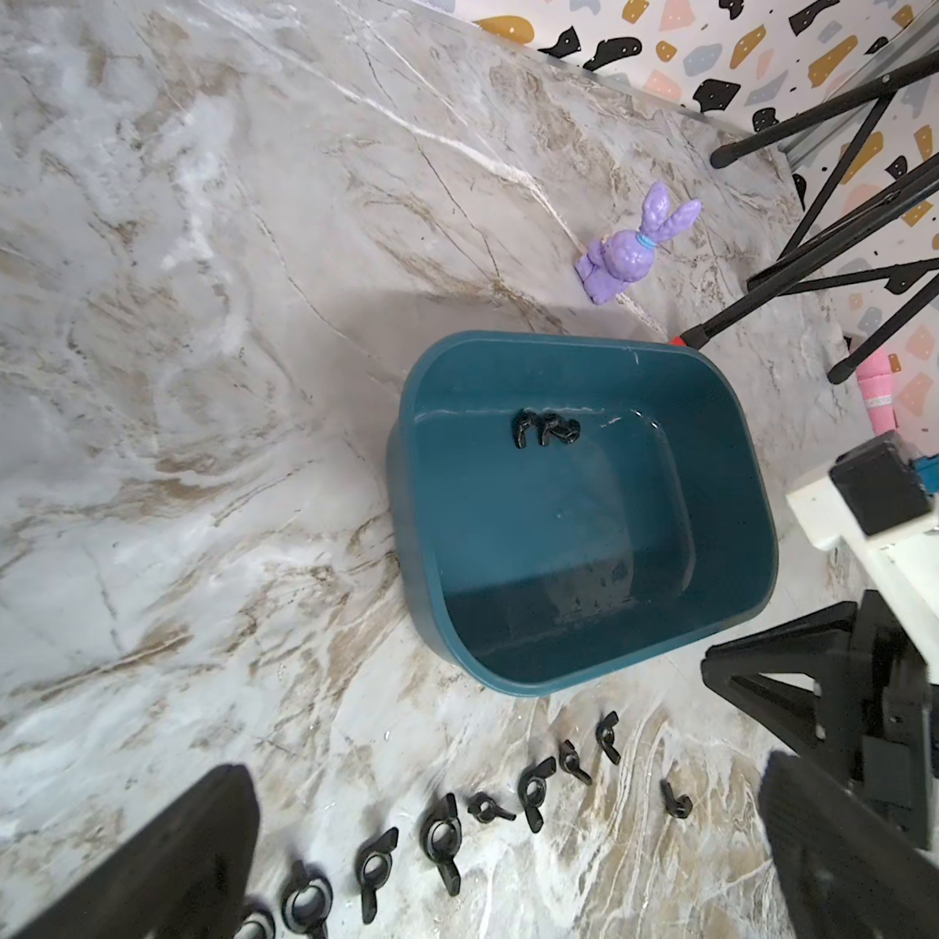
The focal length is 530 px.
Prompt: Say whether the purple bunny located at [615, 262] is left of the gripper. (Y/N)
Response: N.

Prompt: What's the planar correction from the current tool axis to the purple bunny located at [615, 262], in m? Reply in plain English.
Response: Aligning the claw with the purple bunny located at [615, 262] in the end effector's frame takes 0.073 meters to the right and 0.055 meters up.

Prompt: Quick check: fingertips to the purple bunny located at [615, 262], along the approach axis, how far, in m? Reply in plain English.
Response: The approach depth from the fingertips to the purple bunny located at [615, 262] is about 0.326 meters.

